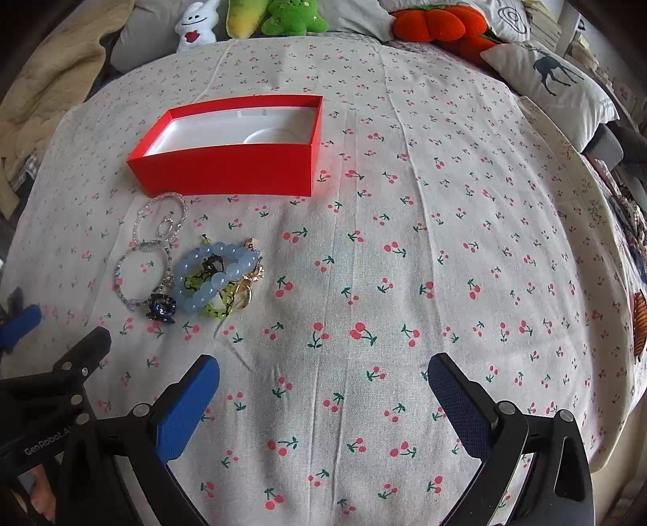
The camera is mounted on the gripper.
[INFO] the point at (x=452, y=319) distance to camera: 17.0 centimetres
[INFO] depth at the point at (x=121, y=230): 18.4 centimetres
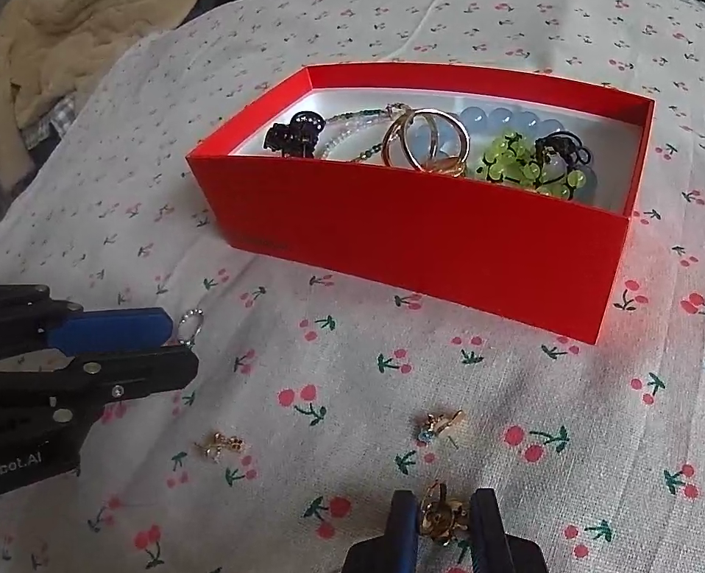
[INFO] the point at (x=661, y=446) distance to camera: 10.4 centimetres
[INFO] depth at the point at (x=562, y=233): 11.5 centimetres
